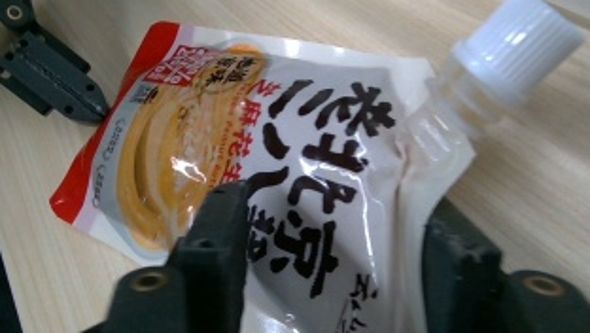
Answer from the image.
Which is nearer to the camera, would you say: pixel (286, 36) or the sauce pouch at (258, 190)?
the sauce pouch at (258, 190)

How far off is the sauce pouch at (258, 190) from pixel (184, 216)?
34 mm

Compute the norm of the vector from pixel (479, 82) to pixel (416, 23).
53 mm

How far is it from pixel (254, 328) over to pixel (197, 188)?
45 mm

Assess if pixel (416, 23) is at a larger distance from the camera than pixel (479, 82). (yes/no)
yes

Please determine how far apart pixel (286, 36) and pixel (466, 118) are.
93 mm

